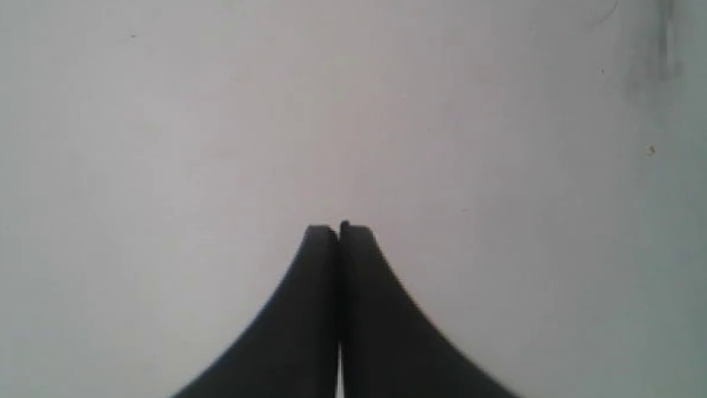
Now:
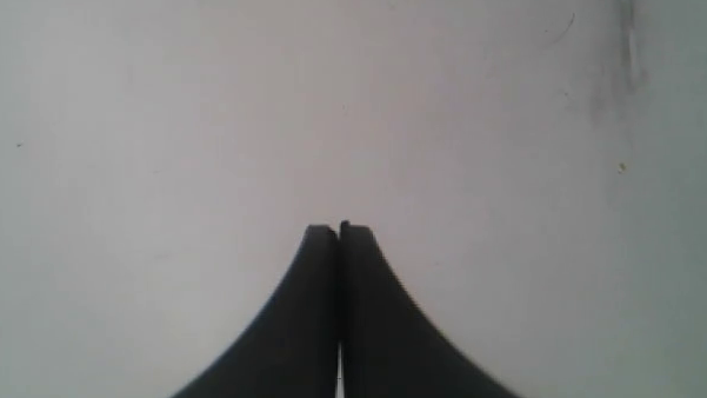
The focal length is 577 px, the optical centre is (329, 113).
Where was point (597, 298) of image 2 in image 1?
[615, 278]
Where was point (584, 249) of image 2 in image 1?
[606, 225]
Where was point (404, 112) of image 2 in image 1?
[449, 65]
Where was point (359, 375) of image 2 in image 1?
on the gripper
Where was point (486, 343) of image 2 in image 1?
[499, 302]
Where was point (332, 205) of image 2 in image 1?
[372, 139]
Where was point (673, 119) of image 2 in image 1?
[705, 113]
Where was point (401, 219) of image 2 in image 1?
[433, 163]
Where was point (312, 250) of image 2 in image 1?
on the gripper
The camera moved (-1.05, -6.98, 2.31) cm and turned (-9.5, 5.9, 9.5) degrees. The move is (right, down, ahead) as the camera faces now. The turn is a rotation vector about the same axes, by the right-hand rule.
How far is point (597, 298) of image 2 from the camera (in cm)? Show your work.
Same point in image 1: (615, 278)
Lens distortion: small
Without the rotation = (615, 278) rotated by (9.5, -5.9, -9.5) degrees = (552, 133)
Shift in y = 133 - 298 = -165 px
Pixels from centre = 133 - 113 = 20 px
Depth = (focal length * move down - pixels from centre * move ahead) / shift = (577 * (-6.98) - 20 * 2.31) / (-165) = (-4027.46 - 46.2) / (-165) = -4073.66 / (-165) = 24.7 cm
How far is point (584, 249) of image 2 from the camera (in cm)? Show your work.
Same point in image 1: (606, 225)
Lens distortion: small
Without the rotation = (606, 225) rotated by (9.5, -5.9, -9.5) degrees = (540, 86)
Shift in y = 86 - 249 = -163 px
Pixels from centre = 86 - 113 = -27 px
Depth = (focal length * move down - pixels from centre * move ahead) / shift = (577 * (-6.98) - (-27) * 2.31) / (-163) = (-4027.46 - (-62.37)) / (-163) = -3965.09 / (-163) = 24.3 cm
